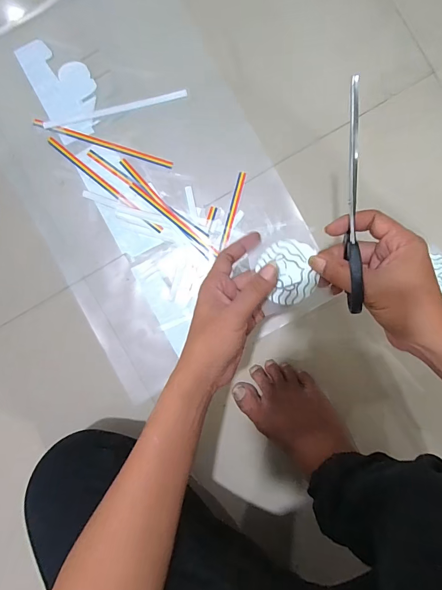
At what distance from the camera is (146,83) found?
0.53 m

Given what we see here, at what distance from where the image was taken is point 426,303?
0.31 meters

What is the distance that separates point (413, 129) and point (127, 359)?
1.788ft

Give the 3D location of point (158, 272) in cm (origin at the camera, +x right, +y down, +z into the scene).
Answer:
(-9.4, -3.4, 53.1)

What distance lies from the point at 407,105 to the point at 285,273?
1.169 ft

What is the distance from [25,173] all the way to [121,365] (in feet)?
1.05

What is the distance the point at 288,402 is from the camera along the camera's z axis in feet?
1.60

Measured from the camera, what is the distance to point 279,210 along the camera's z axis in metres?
0.52

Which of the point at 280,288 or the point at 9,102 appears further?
the point at 9,102

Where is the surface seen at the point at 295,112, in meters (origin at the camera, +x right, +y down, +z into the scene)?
(0.110, -0.271, 0.525)

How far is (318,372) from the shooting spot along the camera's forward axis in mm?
523

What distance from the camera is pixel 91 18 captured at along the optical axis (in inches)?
20.31

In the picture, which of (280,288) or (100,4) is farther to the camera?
(100,4)

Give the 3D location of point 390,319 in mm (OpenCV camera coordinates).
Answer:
(156, 23, 325)

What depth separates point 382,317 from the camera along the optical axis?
12.96 inches

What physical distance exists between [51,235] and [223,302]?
33.4 centimetres

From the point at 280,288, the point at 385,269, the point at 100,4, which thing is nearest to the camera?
the point at 385,269

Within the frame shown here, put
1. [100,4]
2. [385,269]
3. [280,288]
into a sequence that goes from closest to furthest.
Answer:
[385,269] < [280,288] < [100,4]

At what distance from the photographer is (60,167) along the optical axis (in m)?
0.53

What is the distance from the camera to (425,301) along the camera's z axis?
1.026 ft

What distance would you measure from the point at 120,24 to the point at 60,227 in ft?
1.02

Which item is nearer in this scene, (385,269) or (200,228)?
(385,269)
